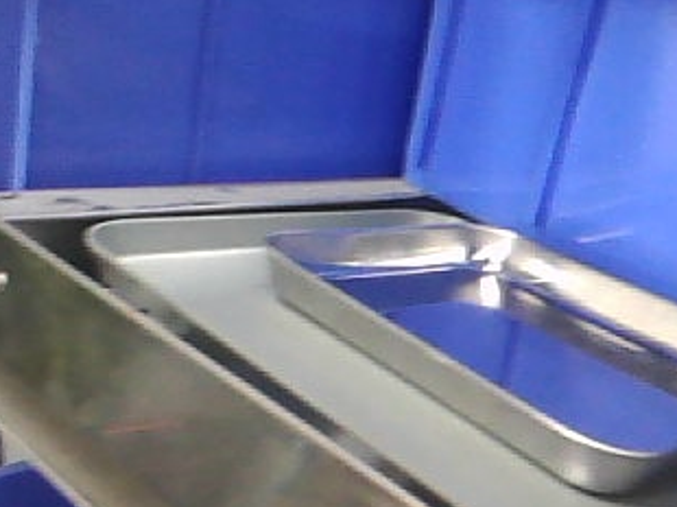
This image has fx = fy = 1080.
**Question:** camera to the spot at 645,291 longer than camera to the spot at 186,440? Answer in JSON.
**Answer:** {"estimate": true}

**Question:** I'd like to know the distance between the spot at 599,265 and the spot at 645,291. Use centimeters. Answer in JSON.
**Answer:** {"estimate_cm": 4.2}

**Question:** What depth does the camera see the spot at 88,265 at? Use centimeters. Answer in JSON.
**Answer:** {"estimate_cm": 54.3}

**Question:** For my depth test, please say which of the spot at 433,311 and the spot at 195,385 is the farther object. Answer in JSON.
**Answer:** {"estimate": "spot at 433,311"}

**Question:** how far is the spot at 433,311 from the spot at 1,250 in real life
Use centimeters. Answer in JSON.
**Answer:** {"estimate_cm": 20.9}

**Question:** So how far away from us is the spot at 599,265 in this picture? Use centimeters. Answer in JSON.
**Answer:** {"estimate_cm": 58.6}

